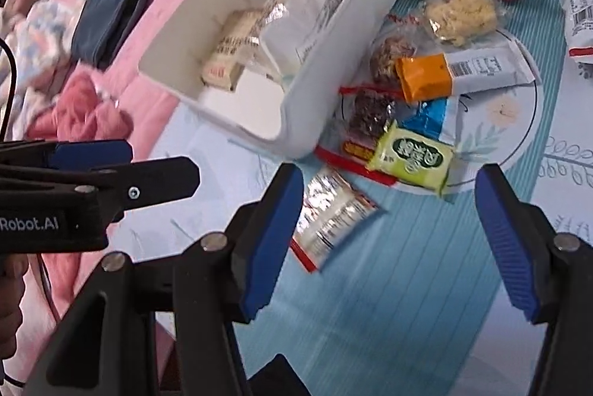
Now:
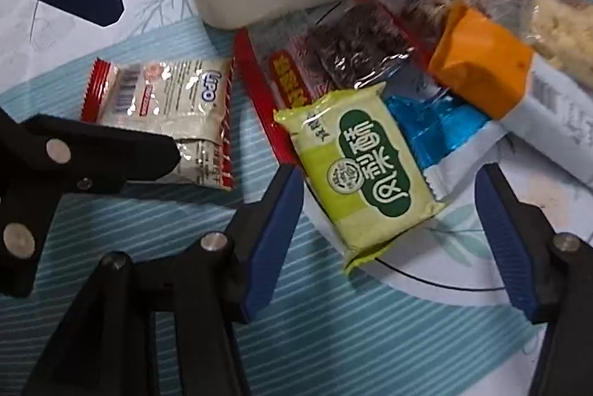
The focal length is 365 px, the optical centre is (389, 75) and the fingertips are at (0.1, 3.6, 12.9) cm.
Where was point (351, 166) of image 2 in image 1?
[410, 161]
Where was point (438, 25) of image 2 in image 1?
[395, 76]
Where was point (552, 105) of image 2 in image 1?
[468, 70]
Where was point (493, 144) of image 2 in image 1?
[458, 104]
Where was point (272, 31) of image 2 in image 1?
[332, 138]
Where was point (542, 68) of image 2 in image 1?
[452, 57]
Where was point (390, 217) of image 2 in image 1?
[440, 166]
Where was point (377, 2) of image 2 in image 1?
[362, 88]
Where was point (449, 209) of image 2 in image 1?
[459, 145]
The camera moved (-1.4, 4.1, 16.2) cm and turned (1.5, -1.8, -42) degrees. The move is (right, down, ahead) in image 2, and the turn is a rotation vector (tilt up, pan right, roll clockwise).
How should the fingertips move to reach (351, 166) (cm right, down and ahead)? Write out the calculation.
Same point in image 1: (410, 161)
Lens distortion: small
With the camera's turn undone = (410, 161) rotated by (-1.5, 1.8, 42) degrees = (354, 166)
Disparity in x = 354 - 351 = 3 px, too small to triangulate
Depth by eye ≈ 13.5 cm
Right of the camera = (x - centre x) * depth / focal length = (351 - 389) * 13.5 / 365 = -1.4 cm
Down from the camera = (y - centre y) * depth / focal length = (166 - 75) * 13.5 / 365 = 3.4 cm
Offset = (right, down, depth) - fingertips = (-1.4, 3.4, 13.5) - (0.1, 3.6, 12.9) = (-1.5, -0.2, 0.6) cm
Would the fingertips close on that exact spot? maybe
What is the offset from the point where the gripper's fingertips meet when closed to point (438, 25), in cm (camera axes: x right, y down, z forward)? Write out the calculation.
Same point in image 1: (395, 76)
Lens distortion: small
With the camera's turn undone = (395, 76) rotated by (-1.5, 1.8, 42) degrees = (400, 93)
Disparity in y = 93 - 25 = 68 px
Pixels from centre = 93 - 75 = 18 px
Depth = (focal length * move down - pixels from centre * move ahead) / disparity = (365 * 4.1 - 18 * 16.2) / 68 = (1496.5 - 291.6) / 68 = 1204.9 / 68 = 17.7 cm
Right of the camera = (x - centre x) * depth / focal length = (438 - 389) * 17.7 / 365 = 2.4 cm
Down from the camera = (y - centre y) * depth / focal length = (25 - 75) * 17.7 / 365 = -2.4 cm
Offset = (right, down, depth) - fingertips = (2.4, -2.4, 17.7) - (0.1, 3.6, 12.9) = (2.3, -6.0, 4.8) cm
Would the fingertips close on that exact spot? no
